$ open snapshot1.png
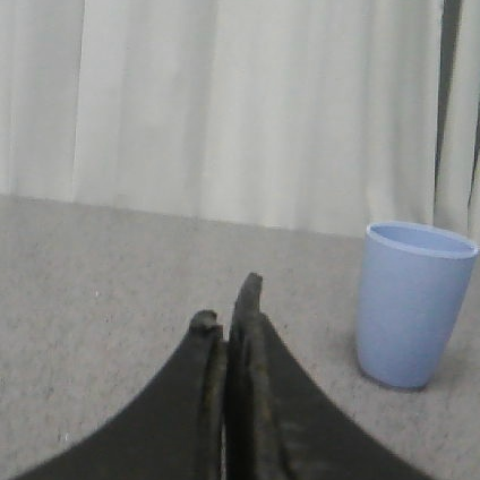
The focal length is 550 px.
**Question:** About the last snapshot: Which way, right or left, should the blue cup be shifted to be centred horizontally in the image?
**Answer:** left

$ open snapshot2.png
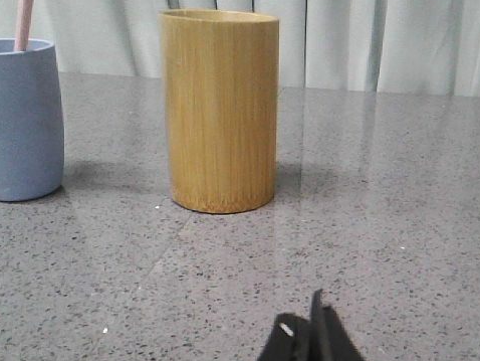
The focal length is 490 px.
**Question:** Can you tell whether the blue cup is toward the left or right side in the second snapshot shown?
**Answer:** left

